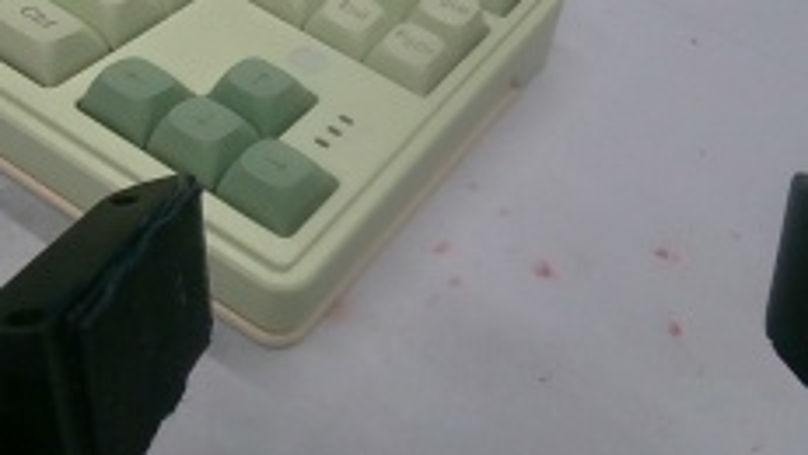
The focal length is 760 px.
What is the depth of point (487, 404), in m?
0.167
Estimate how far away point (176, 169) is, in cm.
16.1
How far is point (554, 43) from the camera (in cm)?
27.6
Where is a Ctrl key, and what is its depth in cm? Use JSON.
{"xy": [36, 36], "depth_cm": 16.6}
